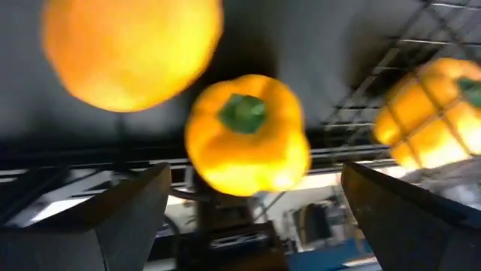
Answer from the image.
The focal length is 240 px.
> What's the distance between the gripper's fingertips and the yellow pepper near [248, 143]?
4.0 cm
